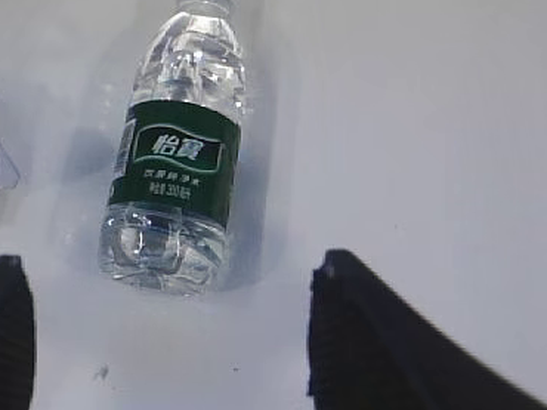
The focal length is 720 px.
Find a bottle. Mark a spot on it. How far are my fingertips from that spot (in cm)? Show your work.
Where the fingertips would meet: pixel (166, 274), depth ≈ 12.1 cm
Bottle: pixel (175, 167), depth ≈ 33.8 cm
Ahead = object depth − fingertip depth = 33.8 − 12.1 = 21.7 cm
Right of the fingertips ≈ 0.2 cm
Down from the fingertips ≈ -0.4 cm
Distance = √(ahead² + right² + down²) = √(21.7² + 0.2² + (-0.4)²) = 21.7 cm
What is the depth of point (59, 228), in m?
0.397
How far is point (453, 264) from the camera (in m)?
0.358
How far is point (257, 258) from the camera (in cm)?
37.4
